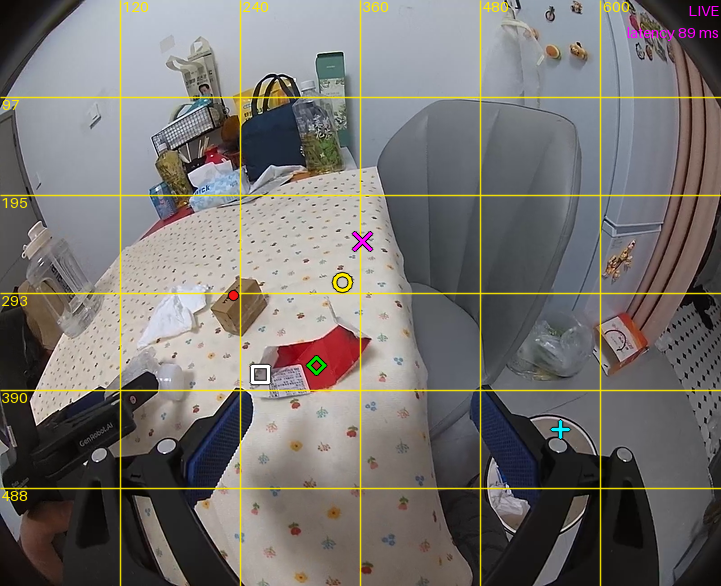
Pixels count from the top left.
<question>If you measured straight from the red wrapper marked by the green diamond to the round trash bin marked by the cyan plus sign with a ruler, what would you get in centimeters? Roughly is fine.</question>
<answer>51 centimetres.</answer>
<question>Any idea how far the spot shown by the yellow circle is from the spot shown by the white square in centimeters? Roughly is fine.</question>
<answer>13 centimetres.</answer>
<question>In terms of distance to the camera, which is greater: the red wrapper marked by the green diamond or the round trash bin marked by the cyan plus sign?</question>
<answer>The round trash bin.</answer>
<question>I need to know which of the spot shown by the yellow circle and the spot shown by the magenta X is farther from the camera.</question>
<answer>The spot shown by the magenta X.</answer>
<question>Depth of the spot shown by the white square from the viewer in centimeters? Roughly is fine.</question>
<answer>18 centimetres.</answer>
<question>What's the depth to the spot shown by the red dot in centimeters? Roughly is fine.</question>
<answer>23 centimetres.</answer>
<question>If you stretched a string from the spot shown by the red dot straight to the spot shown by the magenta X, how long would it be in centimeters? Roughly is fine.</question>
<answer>17 centimetres.</answer>
